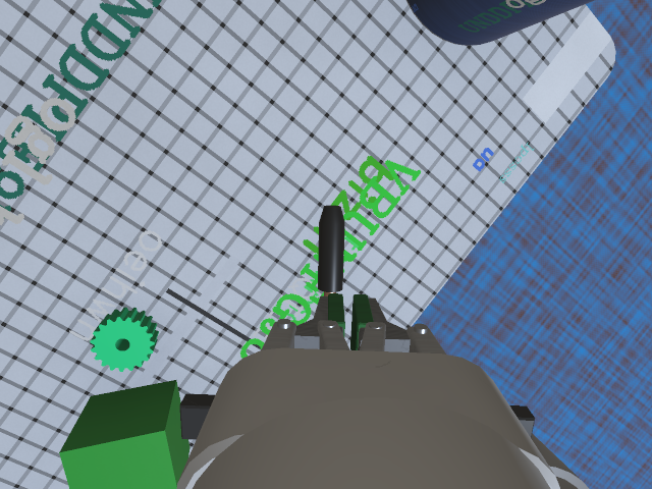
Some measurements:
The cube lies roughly 3.7 inches from the fingertips.
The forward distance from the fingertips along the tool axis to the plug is 0.6 inches.
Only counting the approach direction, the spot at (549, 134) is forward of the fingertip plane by 2.0 inches.
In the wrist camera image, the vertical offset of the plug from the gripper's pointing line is 1.0 inches up.
